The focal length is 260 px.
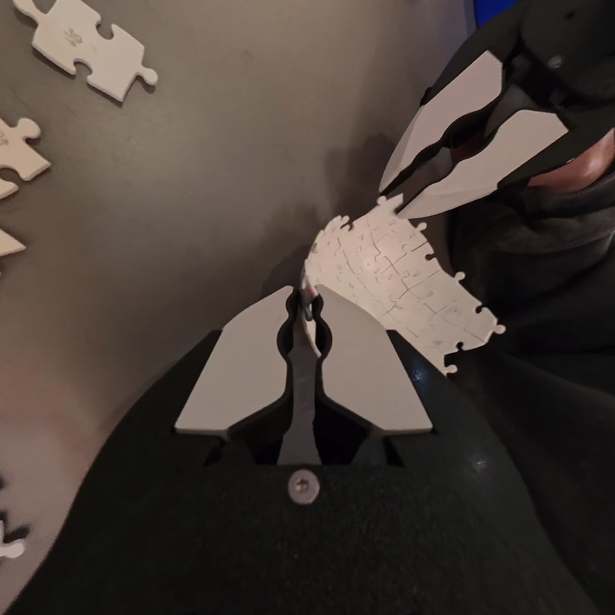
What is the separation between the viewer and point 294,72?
16.1 centimetres

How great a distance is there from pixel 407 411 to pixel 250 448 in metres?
0.043

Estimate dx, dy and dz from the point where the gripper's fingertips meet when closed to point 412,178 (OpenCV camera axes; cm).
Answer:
(10.6, -11.8, 11.2)

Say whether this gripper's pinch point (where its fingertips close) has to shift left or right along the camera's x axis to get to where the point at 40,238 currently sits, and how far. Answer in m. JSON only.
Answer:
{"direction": "left", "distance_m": 0.100}

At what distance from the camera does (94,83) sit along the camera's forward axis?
102mm

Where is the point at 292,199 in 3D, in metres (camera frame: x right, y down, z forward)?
(-0.010, -0.071, 0.169)

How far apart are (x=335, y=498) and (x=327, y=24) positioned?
26.0 centimetres

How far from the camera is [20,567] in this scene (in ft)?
0.333

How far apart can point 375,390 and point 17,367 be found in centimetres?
13.0

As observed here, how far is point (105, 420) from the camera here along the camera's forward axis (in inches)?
4.55

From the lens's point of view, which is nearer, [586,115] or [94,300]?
[94,300]

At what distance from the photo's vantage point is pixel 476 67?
0.152 meters

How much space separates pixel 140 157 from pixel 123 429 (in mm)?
115

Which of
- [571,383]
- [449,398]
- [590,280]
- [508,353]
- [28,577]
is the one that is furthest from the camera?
[508,353]

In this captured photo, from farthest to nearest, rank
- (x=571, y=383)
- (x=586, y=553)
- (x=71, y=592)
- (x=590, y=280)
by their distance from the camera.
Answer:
1. (x=590, y=280)
2. (x=571, y=383)
3. (x=586, y=553)
4. (x=71, y=592)

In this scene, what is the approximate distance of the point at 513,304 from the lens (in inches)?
13.57

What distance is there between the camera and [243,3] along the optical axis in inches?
5.44

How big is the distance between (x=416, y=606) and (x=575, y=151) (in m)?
0.207

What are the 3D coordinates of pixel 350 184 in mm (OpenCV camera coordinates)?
(34, -97, 202)

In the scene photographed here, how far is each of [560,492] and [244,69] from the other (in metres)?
0.395

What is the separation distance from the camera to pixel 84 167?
0.342 ft

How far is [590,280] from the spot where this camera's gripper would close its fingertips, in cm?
35.8

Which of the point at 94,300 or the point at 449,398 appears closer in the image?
the point at 449,398

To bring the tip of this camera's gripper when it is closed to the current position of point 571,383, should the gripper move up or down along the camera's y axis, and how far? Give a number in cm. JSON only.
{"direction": "down", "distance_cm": 8.9}

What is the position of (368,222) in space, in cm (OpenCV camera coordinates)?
(4.1, -5.7, 17.2)

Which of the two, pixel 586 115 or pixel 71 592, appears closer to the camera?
pixel 71 592

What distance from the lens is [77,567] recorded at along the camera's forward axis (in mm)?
40
